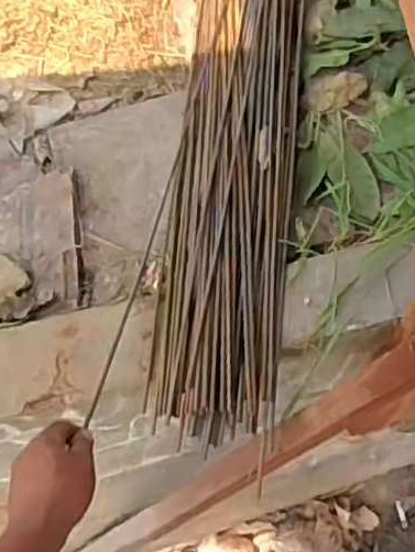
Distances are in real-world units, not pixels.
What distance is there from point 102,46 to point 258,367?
630 millimetres

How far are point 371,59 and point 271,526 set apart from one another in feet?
3.616

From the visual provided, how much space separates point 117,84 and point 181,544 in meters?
1.102

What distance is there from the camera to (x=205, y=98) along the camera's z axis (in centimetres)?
102.5

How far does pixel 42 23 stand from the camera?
1186mm

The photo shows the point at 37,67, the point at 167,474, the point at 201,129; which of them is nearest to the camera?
the point at 201,129

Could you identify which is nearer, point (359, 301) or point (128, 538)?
point (359, 301)

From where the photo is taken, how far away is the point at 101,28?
3.899 feet

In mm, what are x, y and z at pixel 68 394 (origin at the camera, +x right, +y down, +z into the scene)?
(-172, 145, 913)

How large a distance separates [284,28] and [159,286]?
0.469 meters

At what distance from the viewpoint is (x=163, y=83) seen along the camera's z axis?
45.12 inches

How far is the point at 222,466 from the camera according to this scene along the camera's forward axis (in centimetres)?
104.8

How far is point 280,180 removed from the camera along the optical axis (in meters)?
0.991

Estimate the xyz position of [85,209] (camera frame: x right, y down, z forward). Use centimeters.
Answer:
(-18.0, -10.0, 104.8)

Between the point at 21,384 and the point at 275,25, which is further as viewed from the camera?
the point at 275,25

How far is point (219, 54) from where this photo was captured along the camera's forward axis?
3.472ft

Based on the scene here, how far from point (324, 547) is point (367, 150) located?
1.038 meters

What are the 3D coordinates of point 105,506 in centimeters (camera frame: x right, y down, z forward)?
(-17.7, 39.9, 129.6)

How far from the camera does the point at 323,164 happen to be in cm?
101.7

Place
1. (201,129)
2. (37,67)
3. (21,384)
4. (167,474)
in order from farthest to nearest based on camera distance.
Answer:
(167,474), (37,67), (201,129), (21,384)

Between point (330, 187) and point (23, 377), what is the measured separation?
1.588 ft

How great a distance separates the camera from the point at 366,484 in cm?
171.5
